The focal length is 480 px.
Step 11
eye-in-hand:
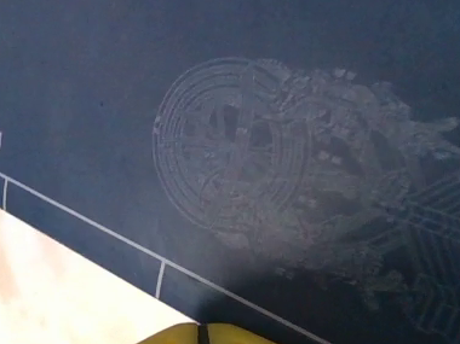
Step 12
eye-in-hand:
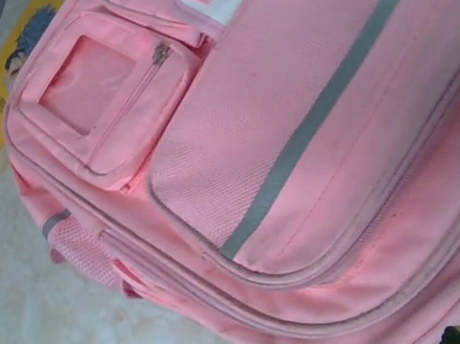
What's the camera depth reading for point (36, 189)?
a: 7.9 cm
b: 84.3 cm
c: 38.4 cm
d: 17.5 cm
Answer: c
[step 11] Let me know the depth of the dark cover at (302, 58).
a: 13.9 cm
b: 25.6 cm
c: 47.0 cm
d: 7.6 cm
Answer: d
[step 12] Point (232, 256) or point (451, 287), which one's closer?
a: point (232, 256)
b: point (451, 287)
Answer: b
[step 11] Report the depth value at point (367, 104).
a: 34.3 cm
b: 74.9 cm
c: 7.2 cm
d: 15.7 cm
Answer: c
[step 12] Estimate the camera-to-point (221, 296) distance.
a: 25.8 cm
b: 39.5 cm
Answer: a
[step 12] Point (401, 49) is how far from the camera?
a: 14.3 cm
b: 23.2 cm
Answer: b
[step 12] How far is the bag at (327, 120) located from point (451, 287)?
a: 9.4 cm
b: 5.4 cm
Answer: a
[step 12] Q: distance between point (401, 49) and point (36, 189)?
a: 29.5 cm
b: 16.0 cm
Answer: a
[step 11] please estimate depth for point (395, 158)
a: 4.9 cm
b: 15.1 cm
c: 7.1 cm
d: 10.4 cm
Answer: c
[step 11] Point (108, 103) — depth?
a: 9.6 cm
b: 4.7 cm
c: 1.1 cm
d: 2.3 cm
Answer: a
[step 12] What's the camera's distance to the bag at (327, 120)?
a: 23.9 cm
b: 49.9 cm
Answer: a
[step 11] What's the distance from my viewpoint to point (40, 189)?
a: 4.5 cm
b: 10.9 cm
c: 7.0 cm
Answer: b
